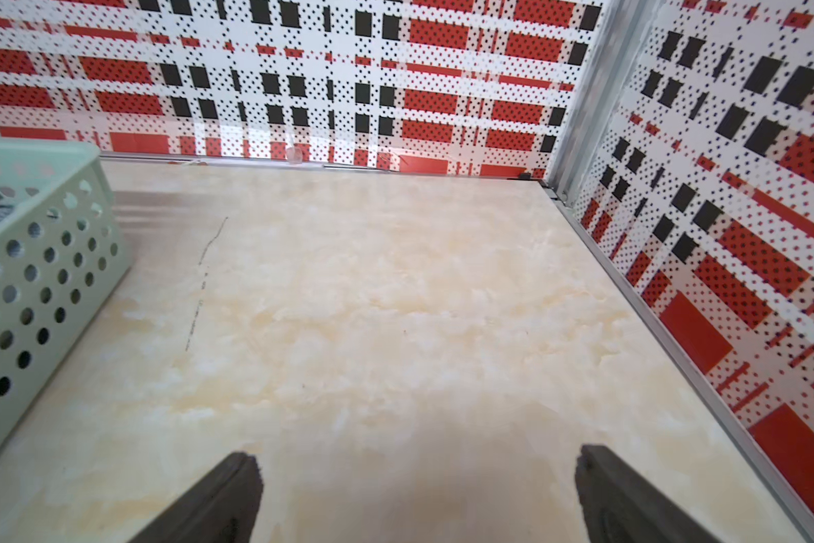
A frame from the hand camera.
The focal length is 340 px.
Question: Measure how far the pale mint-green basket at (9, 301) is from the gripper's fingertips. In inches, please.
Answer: 8.7 inches.

